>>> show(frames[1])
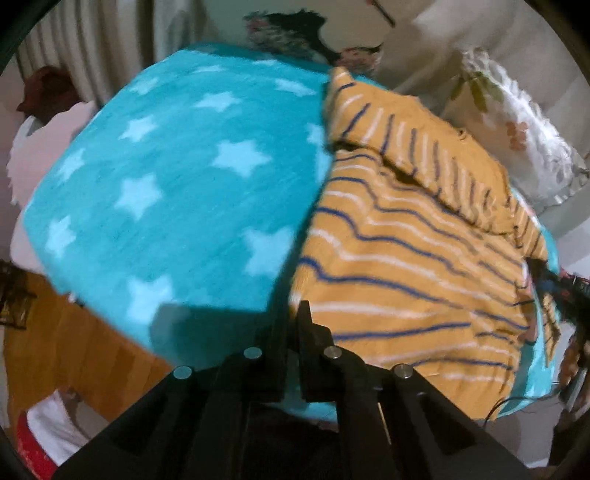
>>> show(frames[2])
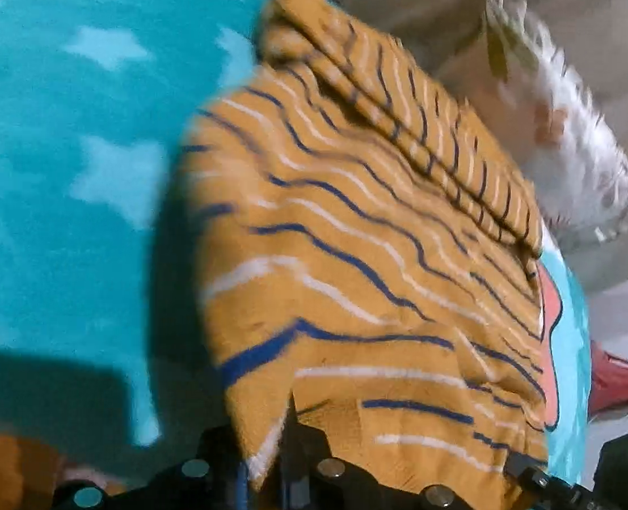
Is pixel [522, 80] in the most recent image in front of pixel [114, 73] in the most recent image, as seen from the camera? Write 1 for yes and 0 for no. 0
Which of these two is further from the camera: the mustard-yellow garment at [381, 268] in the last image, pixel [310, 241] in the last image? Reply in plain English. Ranking the mustard-yellow garment at [381, 268] in the last image and pixel [310, 241] in the last image by depth, the farther comes out as the mustard-yellow garment at [381, 268] in the last image.
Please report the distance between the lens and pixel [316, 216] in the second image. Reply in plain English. From the lens, pixel [316, 216] in the second image is about 18.6 centimeters away.
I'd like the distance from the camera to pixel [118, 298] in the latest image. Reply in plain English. The photo places pixel [118, 298] in the latest image at a depth of 14.1 centimeters.
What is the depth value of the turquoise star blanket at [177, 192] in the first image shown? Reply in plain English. The photo places the turquoise star blanket at [177, 192] in the first image shown at a depth of 19.6 centimeters.
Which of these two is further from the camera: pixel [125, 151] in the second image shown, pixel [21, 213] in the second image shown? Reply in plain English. Comparing pixel [125, 151] in the second image shown with pixel [21, 213] in the second image shown, the object at greater depth is pixel [125, 151] in the second image shown.
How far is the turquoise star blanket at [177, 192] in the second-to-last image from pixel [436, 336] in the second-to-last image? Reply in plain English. The real-world distance between the turquoise star blanket at [177, 192] in the second-to-last image and pixel [436, 336] in the second-to-last image is approximately 27.3 centimeters.
